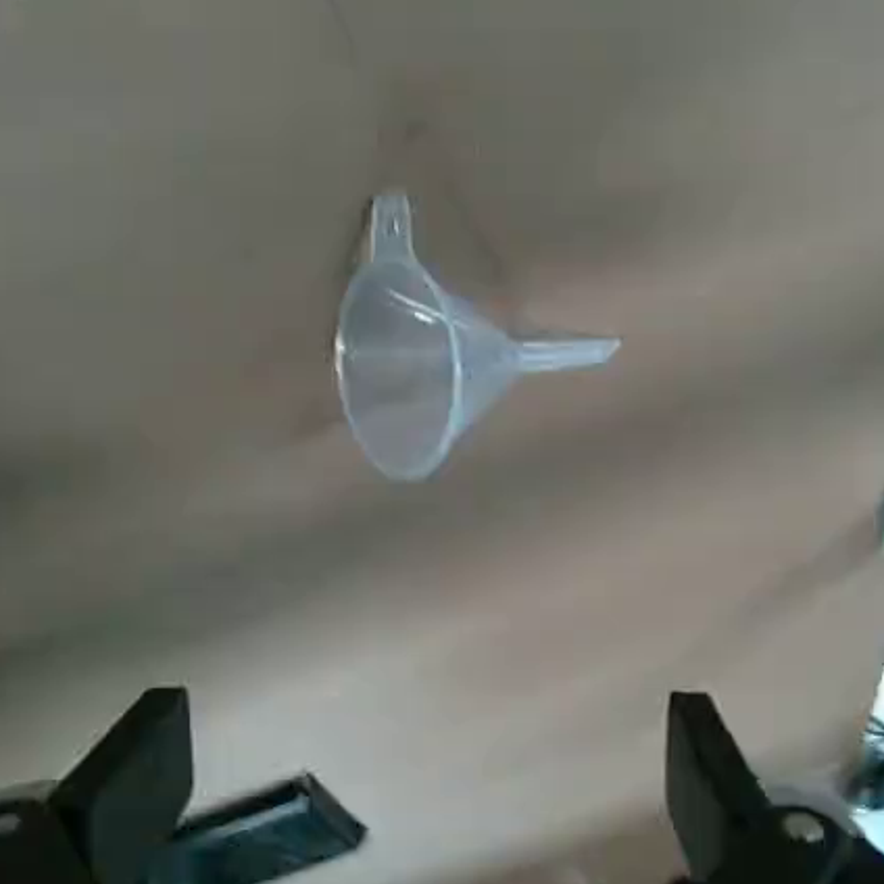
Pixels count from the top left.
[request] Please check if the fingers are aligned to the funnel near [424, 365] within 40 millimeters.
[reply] No.
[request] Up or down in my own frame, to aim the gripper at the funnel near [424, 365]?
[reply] Up.
